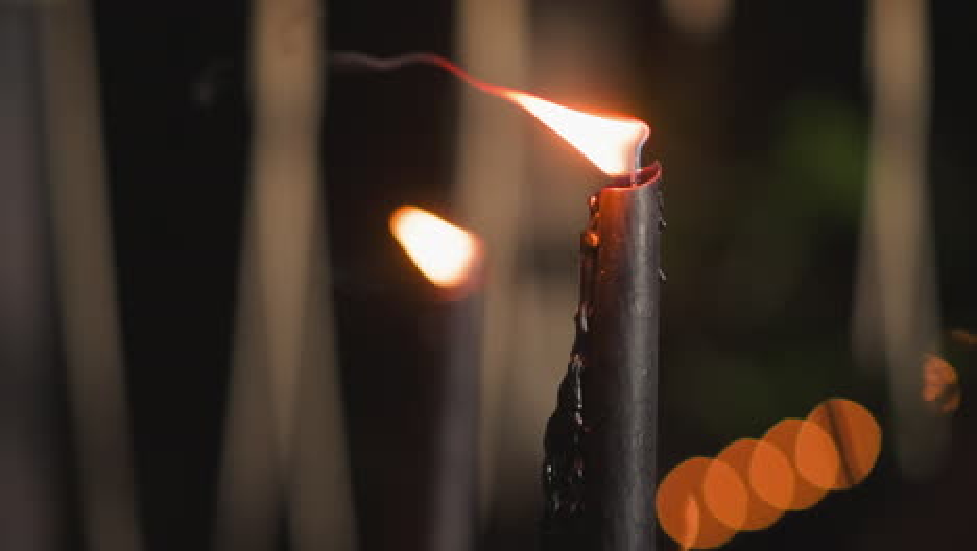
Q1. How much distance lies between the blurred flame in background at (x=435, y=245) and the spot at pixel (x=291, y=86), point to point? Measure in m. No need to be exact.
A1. approximately 0.21 meters

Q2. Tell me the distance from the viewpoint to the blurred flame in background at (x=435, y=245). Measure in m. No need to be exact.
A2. approximately 0.47 meters

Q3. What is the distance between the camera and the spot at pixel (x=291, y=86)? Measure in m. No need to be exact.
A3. approximately 0.65 meters

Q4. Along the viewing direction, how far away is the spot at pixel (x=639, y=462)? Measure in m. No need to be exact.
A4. approximately 0.34 meters

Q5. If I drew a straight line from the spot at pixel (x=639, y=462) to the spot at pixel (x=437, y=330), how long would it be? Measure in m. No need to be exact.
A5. approximately 0.34 meters

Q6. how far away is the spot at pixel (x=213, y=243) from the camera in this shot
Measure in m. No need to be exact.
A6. approximately 0.65 meters

